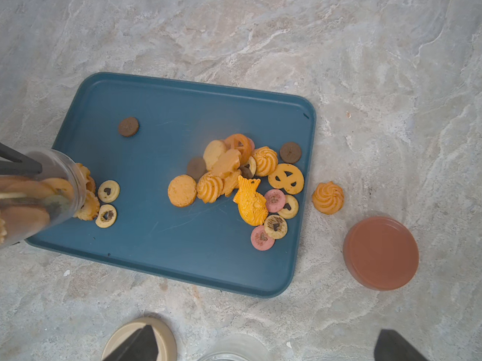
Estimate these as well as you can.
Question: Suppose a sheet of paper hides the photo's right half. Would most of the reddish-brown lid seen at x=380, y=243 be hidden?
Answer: yes

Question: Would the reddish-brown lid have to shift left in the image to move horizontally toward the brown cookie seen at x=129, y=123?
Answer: yes

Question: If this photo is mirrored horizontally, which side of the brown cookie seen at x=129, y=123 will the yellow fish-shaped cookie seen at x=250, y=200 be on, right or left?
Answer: left

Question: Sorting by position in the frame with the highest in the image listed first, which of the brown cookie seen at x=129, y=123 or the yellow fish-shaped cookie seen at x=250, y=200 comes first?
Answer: the brown cookie

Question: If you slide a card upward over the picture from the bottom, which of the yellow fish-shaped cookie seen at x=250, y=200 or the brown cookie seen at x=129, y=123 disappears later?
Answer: the brown cookie

